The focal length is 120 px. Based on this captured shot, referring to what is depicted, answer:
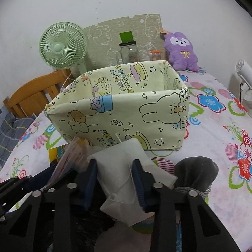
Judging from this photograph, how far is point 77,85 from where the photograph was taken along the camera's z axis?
0.230m

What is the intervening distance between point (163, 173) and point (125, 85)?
20.7cm

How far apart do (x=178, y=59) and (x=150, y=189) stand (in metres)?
0.508

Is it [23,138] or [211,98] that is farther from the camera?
[23,138]

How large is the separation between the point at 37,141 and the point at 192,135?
0.371 m

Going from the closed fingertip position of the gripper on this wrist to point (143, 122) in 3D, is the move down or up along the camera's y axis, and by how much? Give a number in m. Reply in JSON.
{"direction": "up", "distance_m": 0.048}

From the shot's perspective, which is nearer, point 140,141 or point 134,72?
point 140,141

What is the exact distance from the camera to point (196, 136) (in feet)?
0.595

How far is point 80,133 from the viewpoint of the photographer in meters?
0.172

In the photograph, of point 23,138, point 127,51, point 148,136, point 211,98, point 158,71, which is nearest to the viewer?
point 148,136

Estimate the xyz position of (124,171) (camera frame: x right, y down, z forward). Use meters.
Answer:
(-0.001, 0.045, 0.112)

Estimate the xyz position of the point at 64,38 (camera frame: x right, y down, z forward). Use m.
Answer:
(-0.216, -0.334, 0.312)

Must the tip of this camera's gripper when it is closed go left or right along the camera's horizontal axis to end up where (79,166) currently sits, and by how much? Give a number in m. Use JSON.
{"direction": "left", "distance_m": 0.047}

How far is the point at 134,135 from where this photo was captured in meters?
0.157

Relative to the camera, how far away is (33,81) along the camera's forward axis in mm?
635

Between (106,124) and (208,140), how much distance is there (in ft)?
0.554

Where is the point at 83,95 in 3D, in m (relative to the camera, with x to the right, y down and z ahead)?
(-0.093, -0.068, 0.246)

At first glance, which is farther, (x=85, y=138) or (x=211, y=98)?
(x=211, y=98)

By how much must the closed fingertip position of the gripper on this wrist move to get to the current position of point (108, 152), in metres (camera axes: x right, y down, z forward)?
(-0.007, -0.015, 0.001)

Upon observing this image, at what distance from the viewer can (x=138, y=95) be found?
0.387 feet

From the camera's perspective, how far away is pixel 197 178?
96 millimetres

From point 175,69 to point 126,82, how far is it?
0.313 metres

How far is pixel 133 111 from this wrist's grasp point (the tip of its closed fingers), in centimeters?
6.3

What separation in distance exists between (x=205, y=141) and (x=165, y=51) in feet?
1.775

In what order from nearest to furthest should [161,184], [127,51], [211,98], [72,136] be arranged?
[161,184] → [72,136] → [211,98] → [127,51]

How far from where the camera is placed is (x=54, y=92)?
2.288ft

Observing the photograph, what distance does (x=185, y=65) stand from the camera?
16.04 inches
